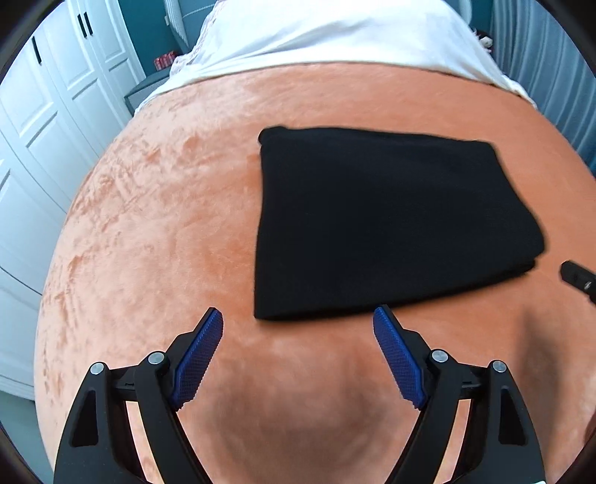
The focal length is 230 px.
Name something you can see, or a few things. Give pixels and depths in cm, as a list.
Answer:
- orange blanket (149, 223): 25.0 cm
- pants (391, 223): 17.3 cm

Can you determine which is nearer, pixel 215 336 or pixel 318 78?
pixel 215 336

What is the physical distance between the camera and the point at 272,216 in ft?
0.617

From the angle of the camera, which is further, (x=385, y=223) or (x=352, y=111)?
(x=352, y=111)

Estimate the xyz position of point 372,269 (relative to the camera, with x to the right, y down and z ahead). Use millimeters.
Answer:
(52, 14, 160)

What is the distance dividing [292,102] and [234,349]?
40.5 centimetres

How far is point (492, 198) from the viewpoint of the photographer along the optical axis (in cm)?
17.2

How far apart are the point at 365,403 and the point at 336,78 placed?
1.935 ft

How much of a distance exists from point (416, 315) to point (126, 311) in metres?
0.287

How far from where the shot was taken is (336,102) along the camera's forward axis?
0.353 meters

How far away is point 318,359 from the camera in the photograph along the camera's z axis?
162 millimetres

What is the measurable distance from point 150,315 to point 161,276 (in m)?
0.044

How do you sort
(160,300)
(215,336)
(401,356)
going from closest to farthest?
(401,356)
(215,336)
(160,300)

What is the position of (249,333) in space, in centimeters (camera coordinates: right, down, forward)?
(-4.1, 6.9, 17.7)

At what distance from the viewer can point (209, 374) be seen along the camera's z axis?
6.34 inches

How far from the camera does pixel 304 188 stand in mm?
196

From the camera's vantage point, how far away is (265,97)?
393 mm

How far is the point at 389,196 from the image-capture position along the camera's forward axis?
0.604 ft
